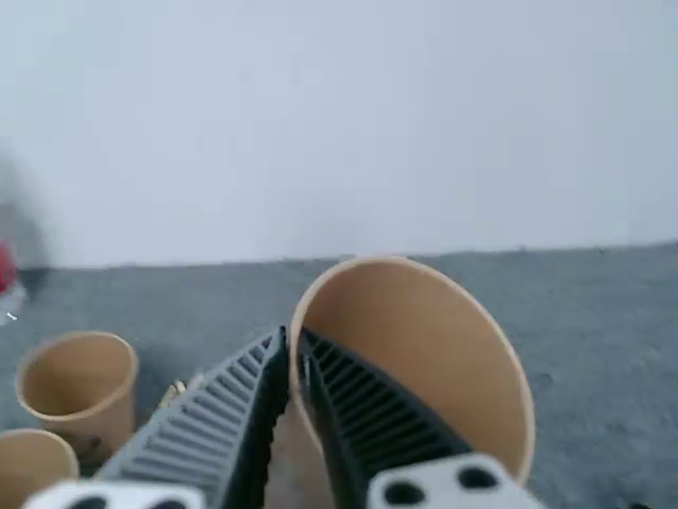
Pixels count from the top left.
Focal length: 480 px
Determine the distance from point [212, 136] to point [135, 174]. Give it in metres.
Approximately 0.090 m.
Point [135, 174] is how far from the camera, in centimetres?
Somewhere near 48.3 cm.
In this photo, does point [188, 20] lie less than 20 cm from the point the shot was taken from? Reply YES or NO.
NO
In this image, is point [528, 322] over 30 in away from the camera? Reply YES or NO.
NO
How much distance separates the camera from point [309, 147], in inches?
It's about 19.2 in away.
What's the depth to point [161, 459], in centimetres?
I'd estimate 8.2 cm.
